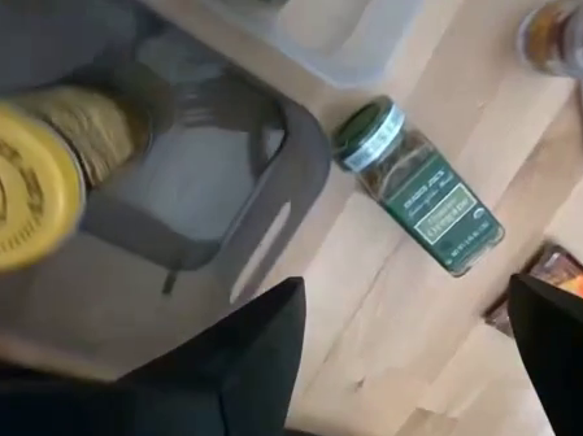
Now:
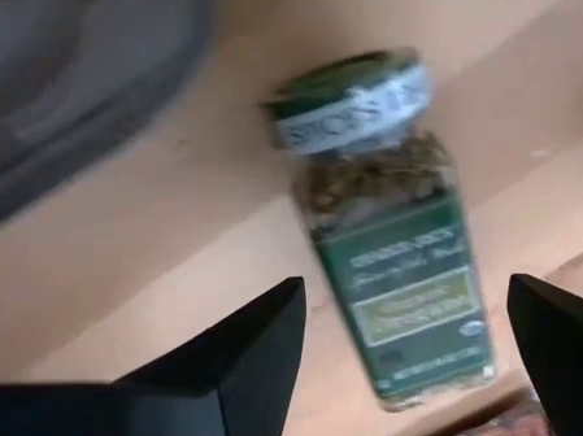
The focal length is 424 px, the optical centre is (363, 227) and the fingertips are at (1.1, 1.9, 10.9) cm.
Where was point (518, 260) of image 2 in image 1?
[498, 167]
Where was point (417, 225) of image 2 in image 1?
[425, 175]
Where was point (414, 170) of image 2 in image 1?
[413, 151]
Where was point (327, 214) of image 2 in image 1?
[381, 191]
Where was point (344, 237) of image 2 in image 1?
[395, 197]
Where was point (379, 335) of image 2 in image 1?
[434, 237]
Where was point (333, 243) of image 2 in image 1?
[390, 202]
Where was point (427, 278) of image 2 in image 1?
[443, 198]
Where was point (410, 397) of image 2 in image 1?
[466, 264]
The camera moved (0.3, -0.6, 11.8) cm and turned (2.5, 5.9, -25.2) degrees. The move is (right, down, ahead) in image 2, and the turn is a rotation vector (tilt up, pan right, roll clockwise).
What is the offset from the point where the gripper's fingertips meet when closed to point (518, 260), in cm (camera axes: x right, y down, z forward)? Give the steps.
Match in image 1: (498, 167)
Lens distortion: small
Corrected for the turn = (498, 167) rotated by (-2.5, -5.9, 25.2) degrees = (461, 238)
Disparity in x = 461 - 518 = -57 px
Pixels from centre = 461 - 363 = 98 px
Depth = (focal length * move right - pixels from centre * move ahead) / disparity = (424 * 0.3 - 98 * 11.8) / (-57) = (127.2 - 1156.4) / (-57) = -1029.2 / (-57) = 18.1 cm
Right of the camera = (x - centre x) * depth / focal length = (518 - 363) * 18.1 / 424 = 6.6 cm
Down from the camera = (y - centre y) * depth / focal length = (260 - 227) * 18.1 / 424 = 1.4 cm
From the fingertips = (right, down, depth) - fingertips = (6.6, 1.4, 18.1) - (1.1, 1.9, 10.9) = (5.5, -0.5, 7.2) cm
Between the fingers? no
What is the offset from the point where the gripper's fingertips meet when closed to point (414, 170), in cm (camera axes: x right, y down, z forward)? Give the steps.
Match in image 1: (413, 151)
Lens distortion: small
Corrected for the turn = (413, 151) rotated by (-2.5, -5.9, 25.2) degrees = (393, 189)
Disparity in x = 393 - 414 = -21 px
Pixels from centre = 393 - 363 = 30 px
Depth = (focal length * move right - pixels from centre * move ahead) / disparity = (424 * 0.3 - 30 * 11.8) / (-21) = (127.2 - 354) / (-21) = -226.8 / (-21) = 10.8 cm
Right of the camera = (x - centre x) * depth / focal length = (414 - 363) * 10.8 / 424 = 1.3 cm
Down from the camera = (y - centre y) * depth / focal length = (170 - 227) * 10.8 / 424 = -1.5 cm
From the fingertips = (right, down, depth) - fingertips = (1.3, -1.5, 10.8) - (1.1, 1.9, 10.9) = (0.2, -3.4, -0.1) cm
Between the fingers? no
